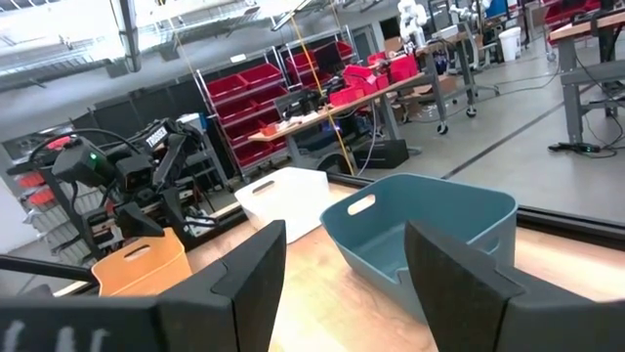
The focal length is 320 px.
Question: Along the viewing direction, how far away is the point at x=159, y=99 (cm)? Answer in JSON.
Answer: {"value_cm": 379.3}

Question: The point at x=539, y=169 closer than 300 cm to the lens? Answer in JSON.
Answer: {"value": true}

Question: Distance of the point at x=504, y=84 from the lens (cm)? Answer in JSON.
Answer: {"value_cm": 432.6}

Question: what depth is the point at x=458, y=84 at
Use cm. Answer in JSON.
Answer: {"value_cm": 390.0}

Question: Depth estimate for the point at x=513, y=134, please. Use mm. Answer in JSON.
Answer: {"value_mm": 2806}

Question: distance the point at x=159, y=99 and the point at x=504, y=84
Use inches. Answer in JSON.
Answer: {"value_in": 178.6}

